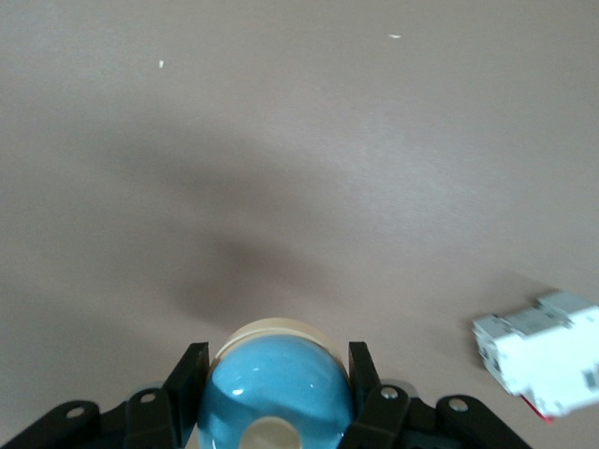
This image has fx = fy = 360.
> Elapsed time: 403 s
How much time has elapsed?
403 seconds have elapsed.
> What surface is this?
It is a plain, smooth, greyish-beige surface with a few tiny white specks.
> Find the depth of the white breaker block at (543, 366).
I'd say 244mm.
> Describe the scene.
Black gripper fingers at the bottom of the view are on either side of a rounded, glossy blue object with cream-coloured parts. A white and grey block-like device lies to the right, with a bit of red beneath it. The rest of the view is a mostly empty, plain surface with soft shadows.
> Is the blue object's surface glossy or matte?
It looks glossy, with a small bright highlight on its left side.
